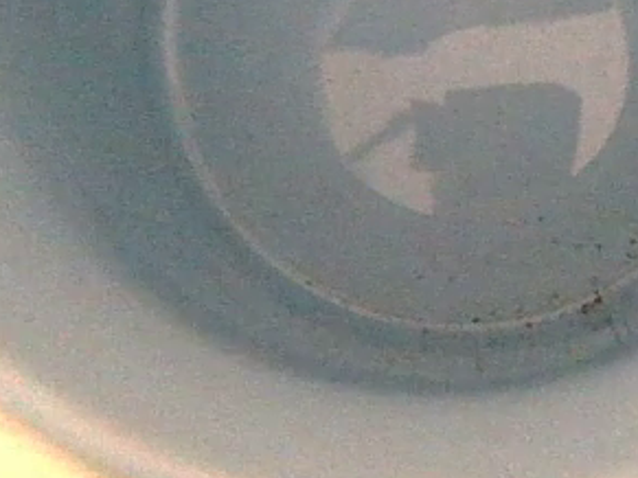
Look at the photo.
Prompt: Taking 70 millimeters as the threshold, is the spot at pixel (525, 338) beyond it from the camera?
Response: Yes.

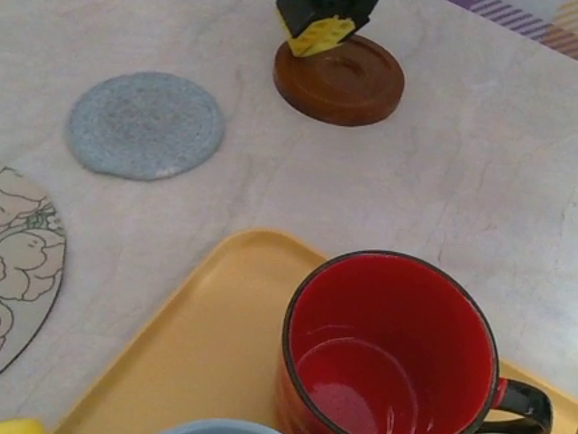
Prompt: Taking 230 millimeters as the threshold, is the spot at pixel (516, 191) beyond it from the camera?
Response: Yes.

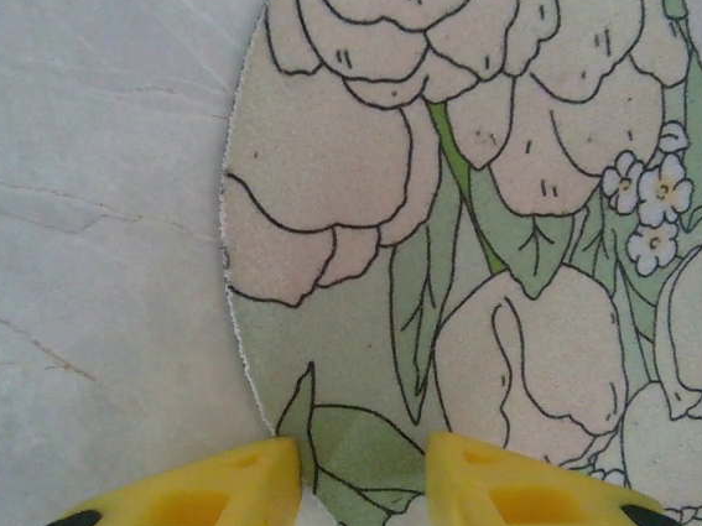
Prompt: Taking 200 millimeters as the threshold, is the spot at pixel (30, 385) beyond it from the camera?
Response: No.

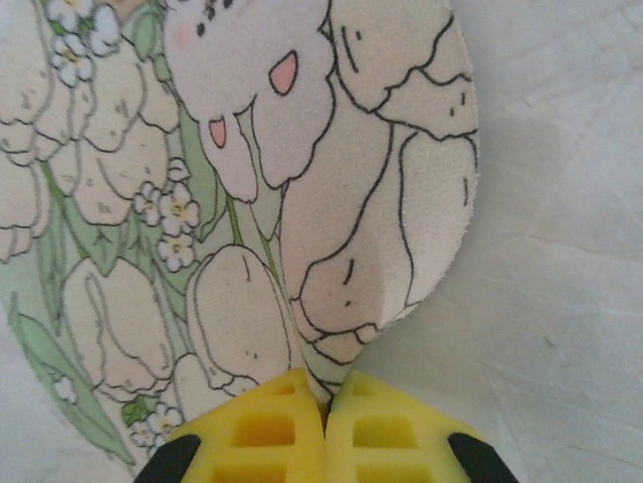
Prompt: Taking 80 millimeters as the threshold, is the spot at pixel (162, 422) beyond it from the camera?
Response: Yes.

